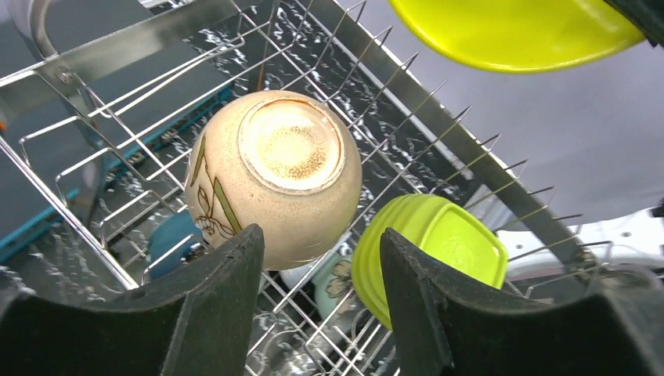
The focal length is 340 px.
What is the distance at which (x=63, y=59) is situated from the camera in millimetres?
199

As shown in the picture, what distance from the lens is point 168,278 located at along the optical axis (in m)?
0.088

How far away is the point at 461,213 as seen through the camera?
228 millimetres

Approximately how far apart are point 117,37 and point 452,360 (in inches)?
10.05

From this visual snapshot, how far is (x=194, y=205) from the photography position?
19.4 cm

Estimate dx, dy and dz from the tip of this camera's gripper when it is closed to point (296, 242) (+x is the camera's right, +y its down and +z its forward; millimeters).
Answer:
(-14, 10, 38)

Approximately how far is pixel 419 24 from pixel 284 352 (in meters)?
0.500

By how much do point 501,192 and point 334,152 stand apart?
0.602ft

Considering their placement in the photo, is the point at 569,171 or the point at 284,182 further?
the point at 569,171

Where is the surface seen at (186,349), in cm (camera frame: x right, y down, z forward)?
(-2.8, 3.2, 6.8)

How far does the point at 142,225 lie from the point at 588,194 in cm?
82.0

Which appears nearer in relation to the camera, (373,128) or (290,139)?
(290,139)

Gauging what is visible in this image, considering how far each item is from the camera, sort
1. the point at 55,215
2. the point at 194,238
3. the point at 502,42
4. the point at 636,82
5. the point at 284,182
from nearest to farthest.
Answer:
1. the point at 502,42
2. the point at 284,182
3. the point at 194,238
4. the point at 55,215
5. the point at 636,82

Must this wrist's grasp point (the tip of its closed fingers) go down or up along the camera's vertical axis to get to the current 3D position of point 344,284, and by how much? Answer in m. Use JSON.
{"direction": "down", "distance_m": 0.108}

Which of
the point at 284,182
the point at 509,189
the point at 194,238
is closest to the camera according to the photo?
the point at 284,182

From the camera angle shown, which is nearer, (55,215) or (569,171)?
(55,215)

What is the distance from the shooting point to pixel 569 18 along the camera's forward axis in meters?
0.115

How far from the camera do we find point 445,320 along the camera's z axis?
0.226 feet

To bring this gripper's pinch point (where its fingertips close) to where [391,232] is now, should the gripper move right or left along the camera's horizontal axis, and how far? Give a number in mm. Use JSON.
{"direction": "right", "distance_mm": 28}

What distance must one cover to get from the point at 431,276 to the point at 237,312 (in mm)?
60

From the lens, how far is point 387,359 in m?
0.545

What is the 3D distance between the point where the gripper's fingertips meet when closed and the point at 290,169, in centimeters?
4.4

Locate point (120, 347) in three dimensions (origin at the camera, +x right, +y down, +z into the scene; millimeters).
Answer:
(-31, 24, 51)

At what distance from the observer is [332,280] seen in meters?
0.454

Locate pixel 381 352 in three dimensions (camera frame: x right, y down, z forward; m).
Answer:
(0.091, 0.264, 0.550)

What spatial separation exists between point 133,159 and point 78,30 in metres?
0.243

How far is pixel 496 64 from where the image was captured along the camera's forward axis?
12.8cm
